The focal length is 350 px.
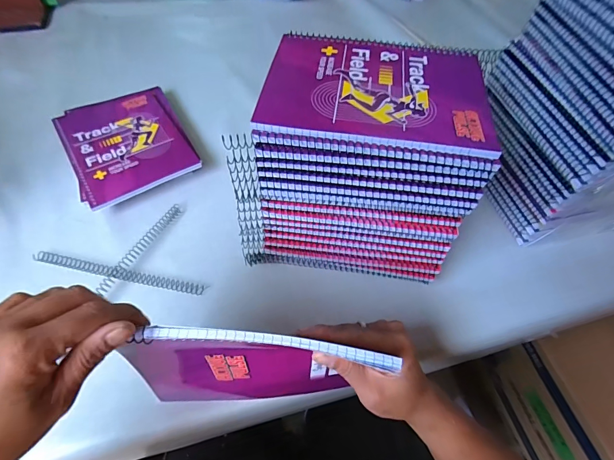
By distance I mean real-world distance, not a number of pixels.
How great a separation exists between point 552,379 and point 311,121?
76.1 centimetres

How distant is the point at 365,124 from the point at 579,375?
74.6 cm

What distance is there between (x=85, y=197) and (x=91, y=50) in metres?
0.414

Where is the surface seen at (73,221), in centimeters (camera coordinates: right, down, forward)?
(-30.1, -1.1, 45.1)

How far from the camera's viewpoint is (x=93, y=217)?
45.7 centimetres

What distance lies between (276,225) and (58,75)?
58.3cm

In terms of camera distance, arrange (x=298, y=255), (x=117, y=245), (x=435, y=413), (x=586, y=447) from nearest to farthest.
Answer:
(x=435, y=413) < (x=298, y=255) < (x=117, y=245) < (x=586, y=447)

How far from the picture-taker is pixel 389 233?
1.161 ft

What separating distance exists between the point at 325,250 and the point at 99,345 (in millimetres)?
232

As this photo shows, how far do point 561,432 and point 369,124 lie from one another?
811 millimetres

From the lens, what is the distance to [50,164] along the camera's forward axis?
52.9cm

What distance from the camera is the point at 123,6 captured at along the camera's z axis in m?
0.766

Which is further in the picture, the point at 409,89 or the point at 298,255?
the point at 298,255

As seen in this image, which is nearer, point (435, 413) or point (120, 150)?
point (435, 413)

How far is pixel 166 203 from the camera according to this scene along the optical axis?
466 mm

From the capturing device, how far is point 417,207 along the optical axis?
0.319 metres

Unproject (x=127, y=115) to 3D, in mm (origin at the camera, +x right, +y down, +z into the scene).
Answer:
(-271, -174, 528)

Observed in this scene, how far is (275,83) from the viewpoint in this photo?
0.308 metres

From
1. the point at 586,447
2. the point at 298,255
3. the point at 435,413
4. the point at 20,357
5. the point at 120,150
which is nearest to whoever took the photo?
the point at 20,357

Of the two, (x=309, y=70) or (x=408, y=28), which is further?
(x=408, y=28)

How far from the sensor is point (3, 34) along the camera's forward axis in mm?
682

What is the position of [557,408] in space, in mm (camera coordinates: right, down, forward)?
(509, 362, 708)

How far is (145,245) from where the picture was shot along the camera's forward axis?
0.426 meters
